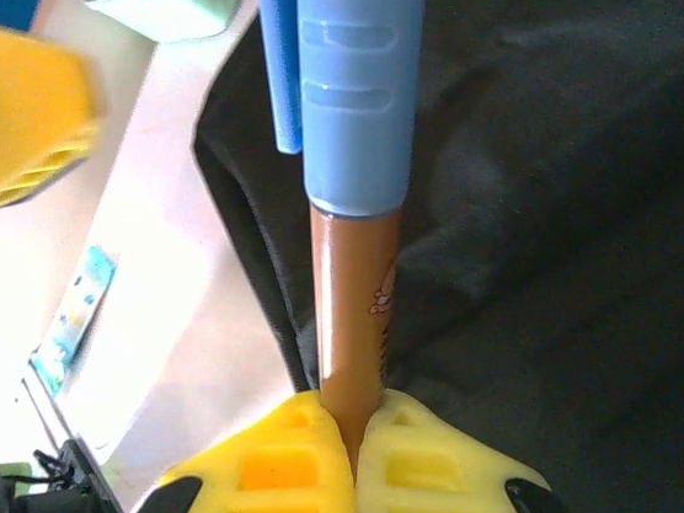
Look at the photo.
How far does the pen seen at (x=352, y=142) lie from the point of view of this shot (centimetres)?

~5.7 centimetres.

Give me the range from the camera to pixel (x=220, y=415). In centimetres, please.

~38.8 centimetres.

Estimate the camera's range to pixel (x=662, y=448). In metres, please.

~0.147 metres.

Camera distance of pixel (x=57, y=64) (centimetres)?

~12.1 centimetres.

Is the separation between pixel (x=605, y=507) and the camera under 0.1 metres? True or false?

False.

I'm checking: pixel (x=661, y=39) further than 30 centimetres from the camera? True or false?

False.

